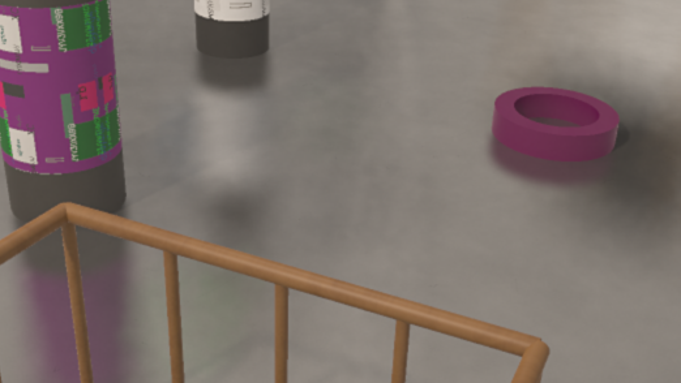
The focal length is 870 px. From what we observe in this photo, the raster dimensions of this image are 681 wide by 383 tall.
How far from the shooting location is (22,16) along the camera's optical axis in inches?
20.83

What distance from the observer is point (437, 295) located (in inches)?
21.24

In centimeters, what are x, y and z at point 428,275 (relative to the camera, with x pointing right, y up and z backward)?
(5.7, -5.4, -55.9)

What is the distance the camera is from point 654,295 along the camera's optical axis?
545mm

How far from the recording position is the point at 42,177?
1.904 ft

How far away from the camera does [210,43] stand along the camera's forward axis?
0.899 m

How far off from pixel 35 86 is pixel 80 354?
209 mm

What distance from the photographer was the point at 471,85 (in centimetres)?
86.3

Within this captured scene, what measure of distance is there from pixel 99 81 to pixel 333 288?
30.5cm

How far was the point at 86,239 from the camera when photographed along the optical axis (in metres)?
0.586

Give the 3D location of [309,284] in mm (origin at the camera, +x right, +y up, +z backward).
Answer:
(-11, -35, -331)

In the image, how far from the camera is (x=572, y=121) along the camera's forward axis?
789mm

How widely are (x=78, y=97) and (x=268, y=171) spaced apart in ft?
0.546

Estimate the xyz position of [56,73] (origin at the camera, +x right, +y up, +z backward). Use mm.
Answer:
(-173, 73, -549)

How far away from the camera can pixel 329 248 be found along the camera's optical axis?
584 mm
